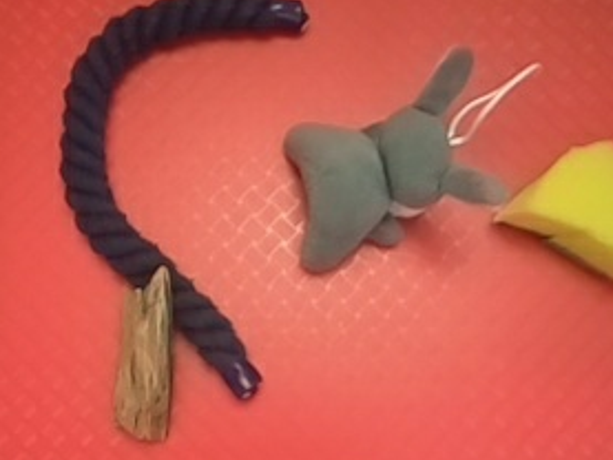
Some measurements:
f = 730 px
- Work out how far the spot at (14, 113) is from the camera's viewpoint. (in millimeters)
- 311 millimetres.
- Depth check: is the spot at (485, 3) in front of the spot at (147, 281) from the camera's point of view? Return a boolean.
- False
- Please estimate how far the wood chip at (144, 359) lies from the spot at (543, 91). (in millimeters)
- 200 millimetres.
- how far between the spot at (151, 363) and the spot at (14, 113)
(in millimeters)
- 125 millimetres.
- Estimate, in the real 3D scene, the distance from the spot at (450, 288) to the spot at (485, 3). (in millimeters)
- 127 millimetres.
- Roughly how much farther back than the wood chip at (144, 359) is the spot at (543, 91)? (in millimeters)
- 56 millimetres.
